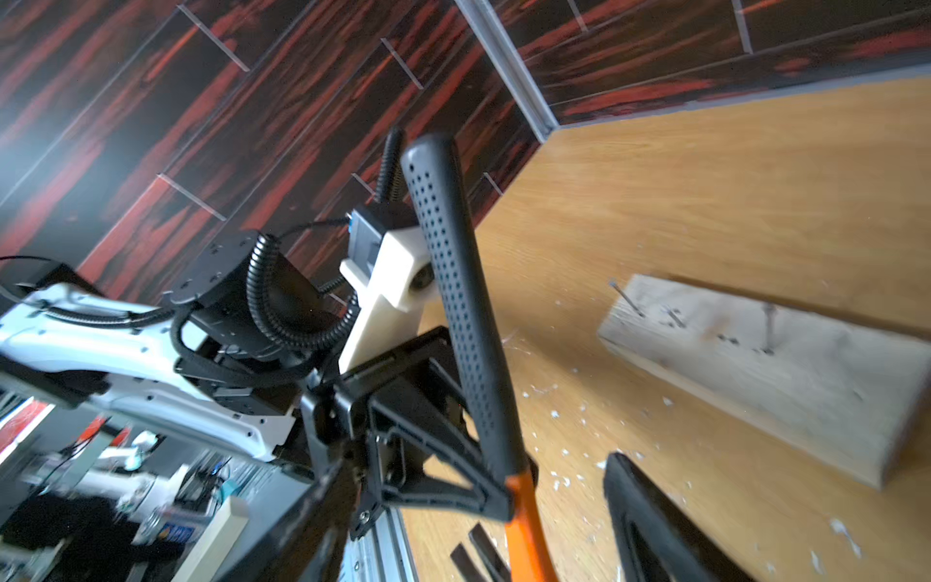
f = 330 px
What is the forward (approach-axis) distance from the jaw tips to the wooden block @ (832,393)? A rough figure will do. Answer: Around 0.10 meters to go.
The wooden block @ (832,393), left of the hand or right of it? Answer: Pretty sure it's right.
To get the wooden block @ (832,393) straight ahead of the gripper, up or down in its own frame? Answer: You'd move down.
